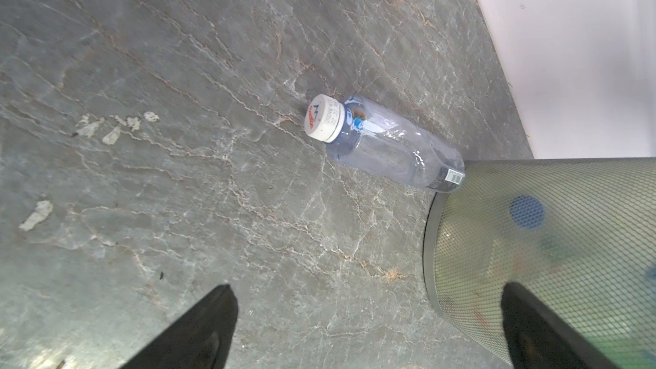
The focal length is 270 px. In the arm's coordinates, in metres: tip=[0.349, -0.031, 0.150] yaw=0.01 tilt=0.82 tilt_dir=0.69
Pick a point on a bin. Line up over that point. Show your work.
Bin: at (555, 244)
Where the gripper would land: (240, 224)
Error right in the image: about 0.219 m
Error up in the image: about -0.026 m
Image right, in the arm's axes = (cos(yaw), sin(yaw)) = (cos(0.01), sin(0.01)) = (1.000, 0.010)
Image up, in the arm's axes = (-sin(yaw), cos(yaw)) = (-0.010, 1.000)
Move = error right * image right + error up * image up = 0.219 * (1.000, 0.010) + (-0.026) * (-0.010, 1.000) = (0.219, -0.024) m
New position = tip + move = (0.349, -0.031) + (0.219, -0.024) = (0.568, -0.055) m
Distance to move = sqrt(0.219^2 + (-0.024)^2) = 0.220 m
Lined up before moving (within 0.02 m)? 0.220 >= 0.02, so no
